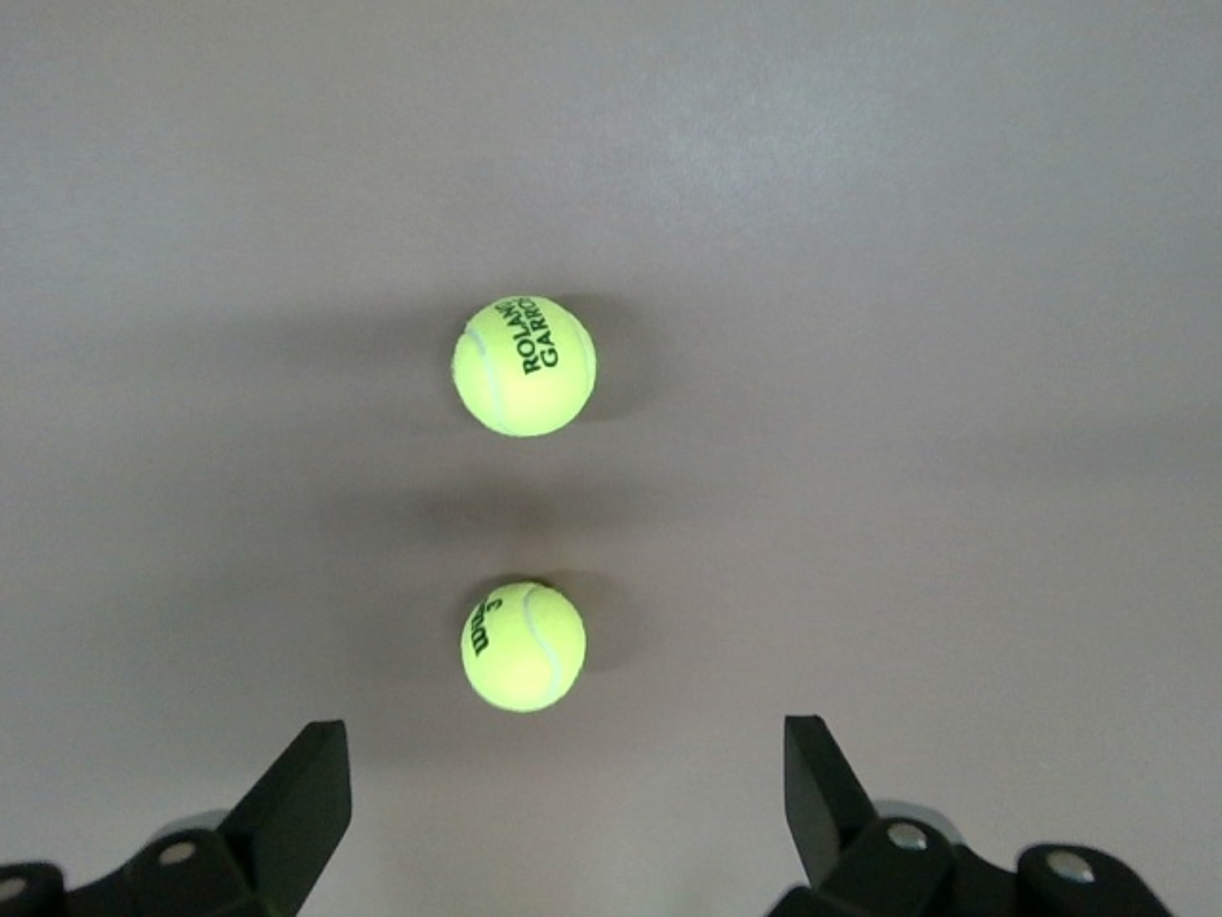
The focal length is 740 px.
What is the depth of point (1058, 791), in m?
0.475
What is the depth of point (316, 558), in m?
0.424
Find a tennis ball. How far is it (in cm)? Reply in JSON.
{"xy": [524, 367], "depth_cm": 33.0}
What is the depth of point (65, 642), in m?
0.440
